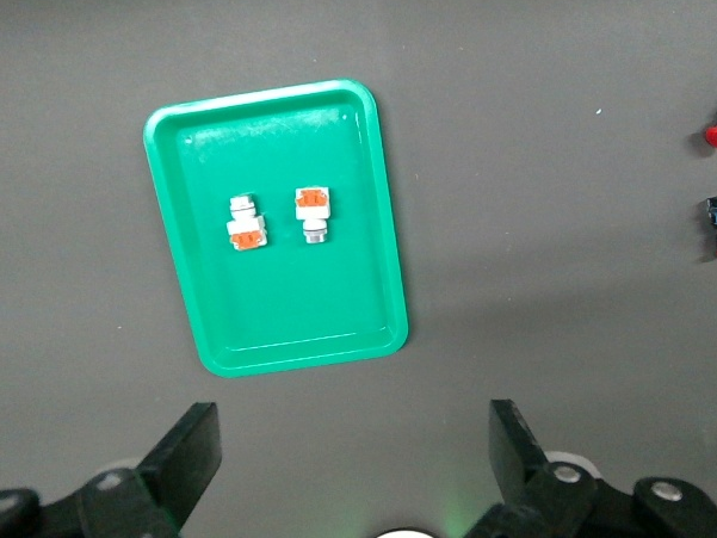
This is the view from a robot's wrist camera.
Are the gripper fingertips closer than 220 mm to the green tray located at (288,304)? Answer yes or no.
No.
